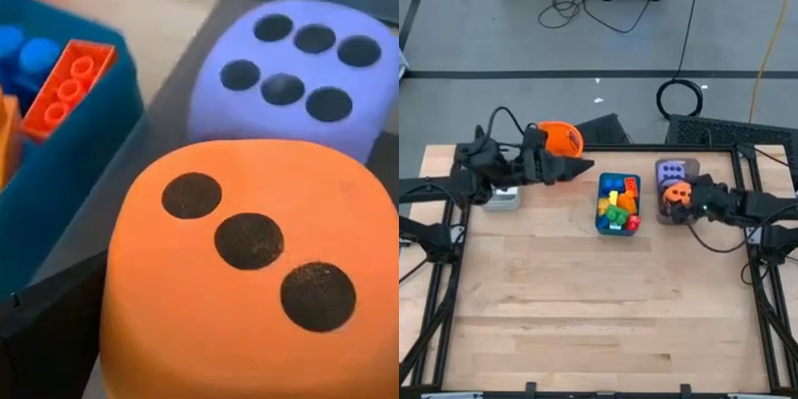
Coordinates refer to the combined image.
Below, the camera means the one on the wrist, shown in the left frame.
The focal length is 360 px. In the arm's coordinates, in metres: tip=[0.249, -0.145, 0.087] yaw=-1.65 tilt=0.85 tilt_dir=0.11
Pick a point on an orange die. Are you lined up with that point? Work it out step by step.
Orange die: at (259, 289)
Going straight down, the gripper lands at: (250, 262)
Offset right in the image ≈ 0.005 m
Offset up in the image ≈ -0.015 m
Image right, in the arm's axes = (cos(yaw), sin(yaw)) = (cos(-1.65), sin(-1.65)) = (-0.079, -0.997)
Image up, in the arm's axes = (-sin(yaw), cos(yaw)) = (0.997, -0.079)
Move = offset right * image right + offset up * image up = 0.005 * (-0.079, -0.997) + (-0.015) * (0.997, -0.079) = (-0.015, -0.004) m
Goal = tip + move = (0.249, -0.145) + (-0.015, -0.004) = (0.234, -0.149) m
Length of the move = sqrt((-0.015)^2 + (-0.004)^2) = 0.016 m
Lined up (within 0.02 m)? 0.016 < 0.02, so yes
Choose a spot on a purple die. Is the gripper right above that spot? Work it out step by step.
Purple die: at (297, 78)
Going straight down, the gripper lands at: (250, 262)
Offset right in the image ≈ 0.022 m
Offset up in the image ≈ 0.075 m
Image right, in the arm's axes = (cos(yaw), sin(yaw)) = (cos(-1.65), sin(-1.65)) = (-0.079, -0.997)
Image up, in the arm's axes = (-sin(yaw), cos(yaw)) = (0.997, -0.079)
Move = offset right * image right + offset up * image up = 0.022 * (-0.079, -0.997) + 0.075 * (0.997, -0.079) = (0.073, -0.028) m
Goal = tip + move = (0.249, -0.145) + (0.073, -0.028) = (0.322, -0.173) m
Length of the move = sqrt(0.073^2 + (-0.028)^2) = 0.078 m
Lined up (within 0.02 m)? 0.078 >= 0.02, so no
